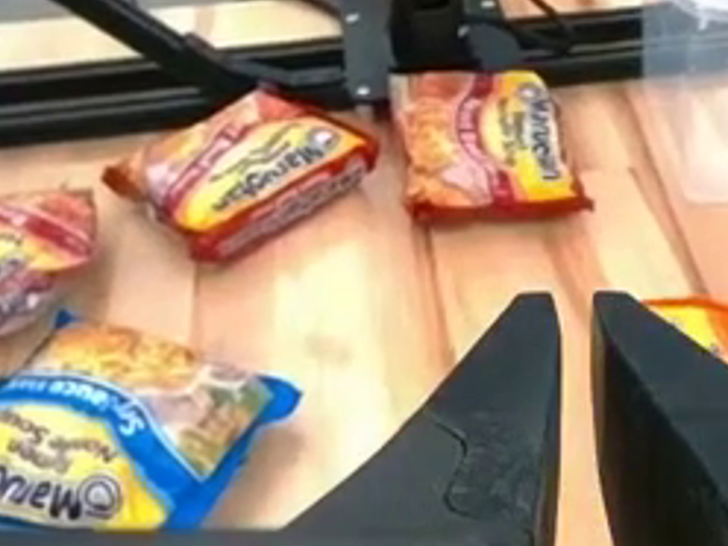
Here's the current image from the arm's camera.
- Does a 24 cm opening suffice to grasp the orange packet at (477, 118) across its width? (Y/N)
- Y
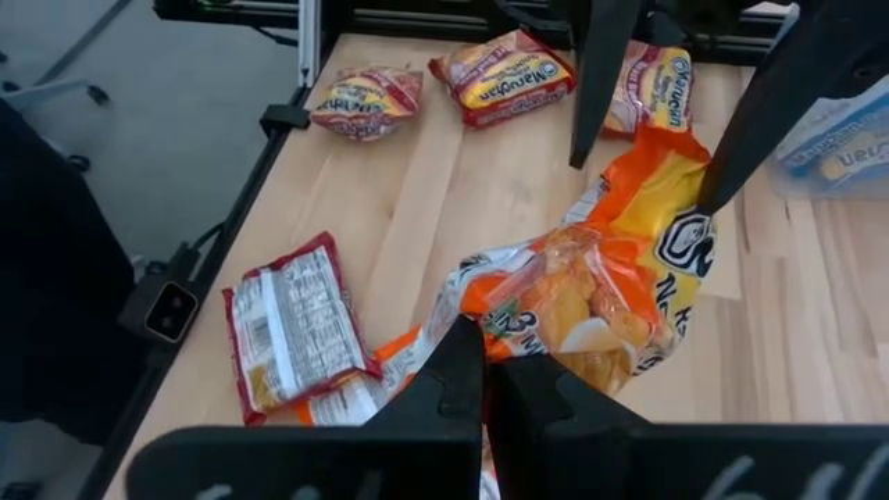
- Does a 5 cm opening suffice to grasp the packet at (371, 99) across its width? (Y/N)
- N
